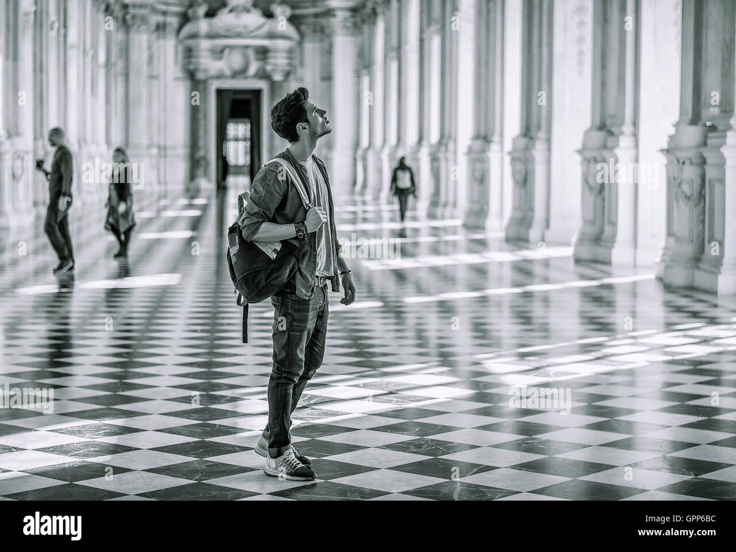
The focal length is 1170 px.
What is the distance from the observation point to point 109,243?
64.5 ft

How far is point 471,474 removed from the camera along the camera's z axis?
17.9 ft

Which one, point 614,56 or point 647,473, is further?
point 614,56

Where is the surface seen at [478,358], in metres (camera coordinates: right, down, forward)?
(0.83, 0.62, 8.84)

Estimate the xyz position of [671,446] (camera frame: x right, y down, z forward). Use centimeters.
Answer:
(156, 88, 604)

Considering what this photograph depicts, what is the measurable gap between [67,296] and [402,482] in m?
8.04

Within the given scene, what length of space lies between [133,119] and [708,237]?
36210mm

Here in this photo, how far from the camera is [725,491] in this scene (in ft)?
16.9

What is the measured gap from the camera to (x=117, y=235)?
17.1 meters

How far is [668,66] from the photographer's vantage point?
1624cm

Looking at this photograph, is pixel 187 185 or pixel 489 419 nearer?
pixel 489 419

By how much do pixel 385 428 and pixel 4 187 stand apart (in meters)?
17.4

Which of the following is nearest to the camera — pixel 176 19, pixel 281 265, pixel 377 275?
pixel 281 265

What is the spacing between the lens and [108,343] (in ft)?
31.2

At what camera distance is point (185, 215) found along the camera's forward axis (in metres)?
29.6

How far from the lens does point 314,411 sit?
22.8 ft

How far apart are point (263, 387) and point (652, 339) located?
12.0 feet

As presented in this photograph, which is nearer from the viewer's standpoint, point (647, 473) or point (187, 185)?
point (647, 473)

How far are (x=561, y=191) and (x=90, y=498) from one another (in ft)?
53.4

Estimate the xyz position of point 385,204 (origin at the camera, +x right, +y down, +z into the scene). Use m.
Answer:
(0.57, -2.28, 37.34)

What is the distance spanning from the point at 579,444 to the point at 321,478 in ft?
4.86

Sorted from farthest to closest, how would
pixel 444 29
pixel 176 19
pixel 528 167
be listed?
pixel 176 19, pixel 444 29, pixel 528 167

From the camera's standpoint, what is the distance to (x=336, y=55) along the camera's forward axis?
49252 mm
